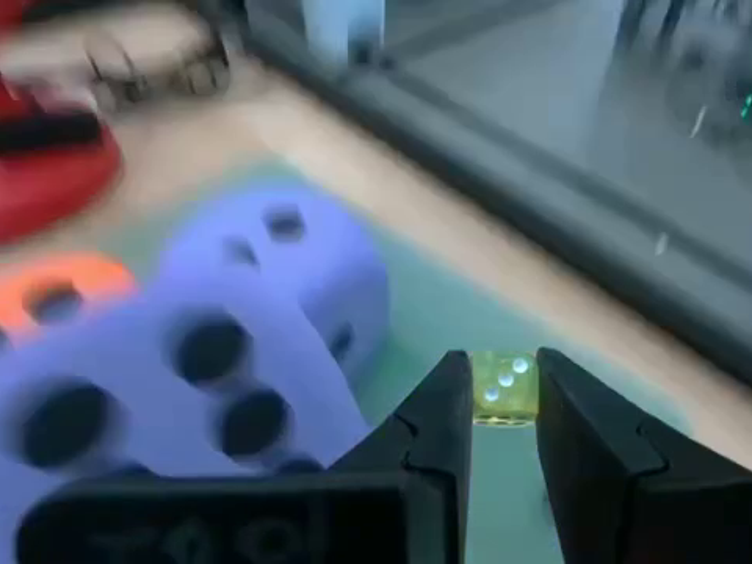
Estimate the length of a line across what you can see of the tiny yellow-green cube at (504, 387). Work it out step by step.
Physical size ~ 1.4 cm
Edges: (504, 353), (504, 425)
Size in pixels = 425 - 353 = 72 px
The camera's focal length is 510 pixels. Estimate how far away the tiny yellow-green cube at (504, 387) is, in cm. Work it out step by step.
Distance = focal length * physical size / size in pixels = 510 * 1.4 / 72 = 9.9 cm
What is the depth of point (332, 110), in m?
0.440
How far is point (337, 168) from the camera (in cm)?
39.0
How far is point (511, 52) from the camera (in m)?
2.019
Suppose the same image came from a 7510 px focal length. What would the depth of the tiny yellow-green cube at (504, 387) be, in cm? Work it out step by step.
Distance = focal length * physical size / size in pixels = 7510 * 1.4 / 72 = 146.0 cm
